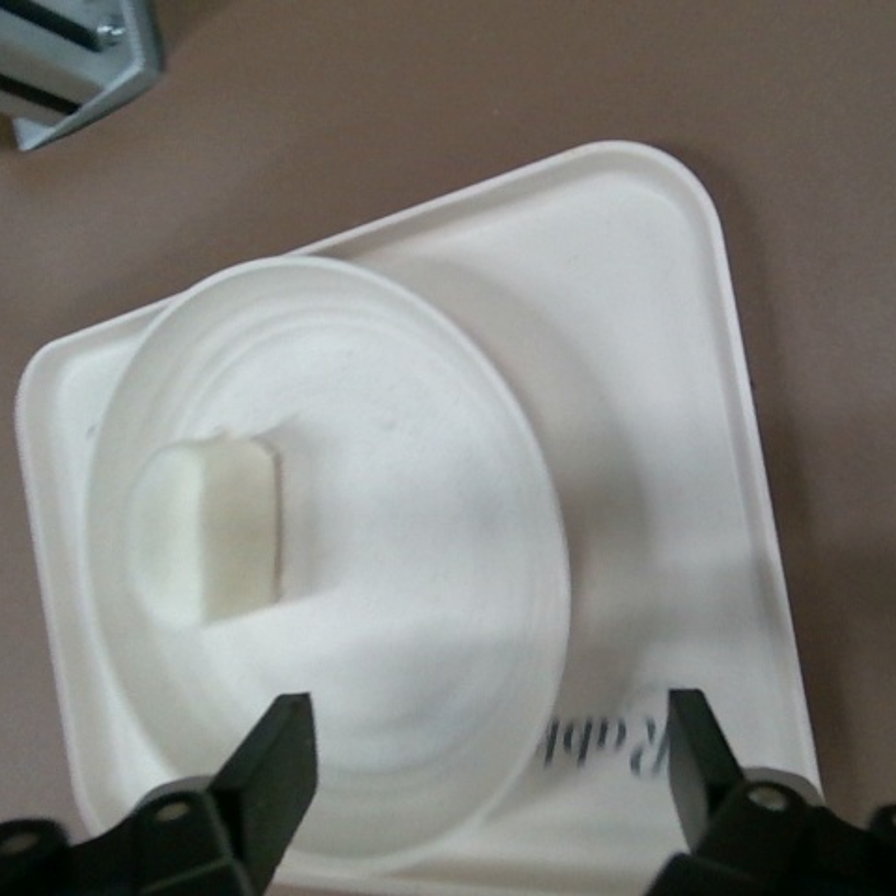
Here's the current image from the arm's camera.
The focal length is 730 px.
Query: Give the straight-line distance between the plate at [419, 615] and the tool tip. Tell me briefly.
Result: Measured from the fingertips, the plate is 8.7 centimeters away.
